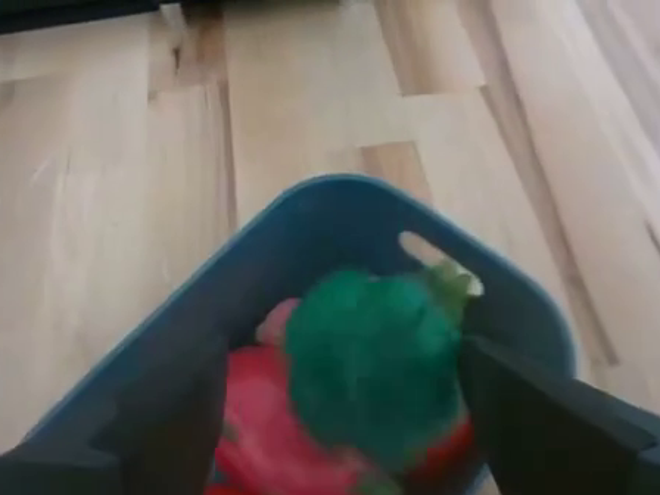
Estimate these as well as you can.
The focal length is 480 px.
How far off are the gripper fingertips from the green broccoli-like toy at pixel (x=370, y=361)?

It's 8 mm.

